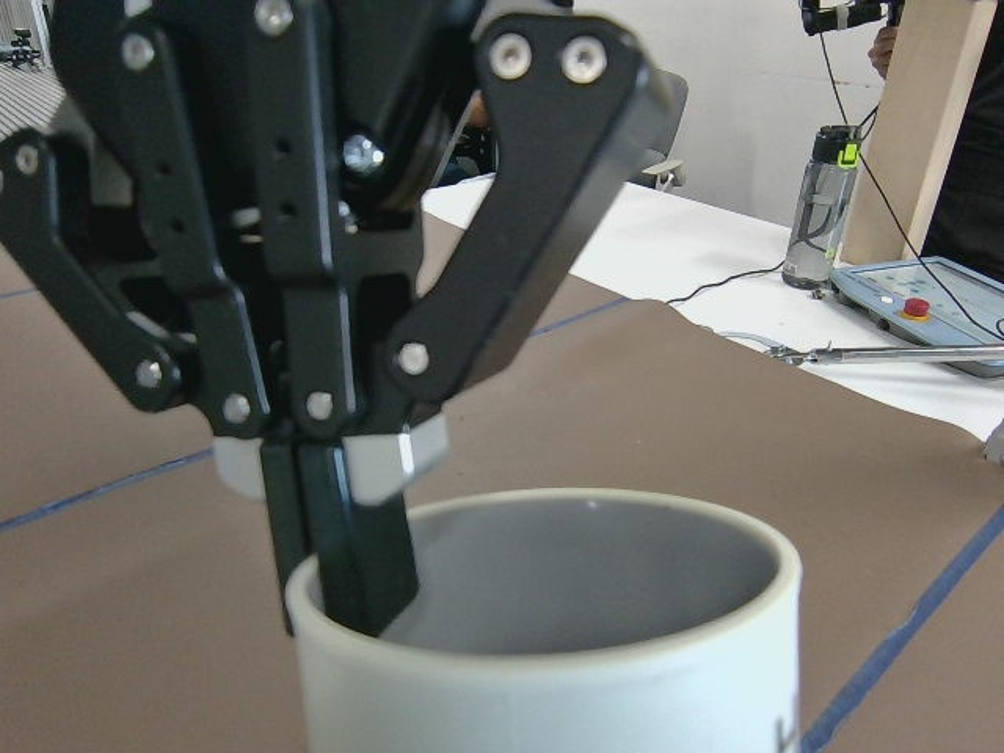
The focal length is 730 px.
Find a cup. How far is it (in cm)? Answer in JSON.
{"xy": [584, 620], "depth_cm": 15.4}
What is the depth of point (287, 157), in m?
0.106
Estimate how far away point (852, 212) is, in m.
1.169
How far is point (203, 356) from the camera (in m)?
0.123
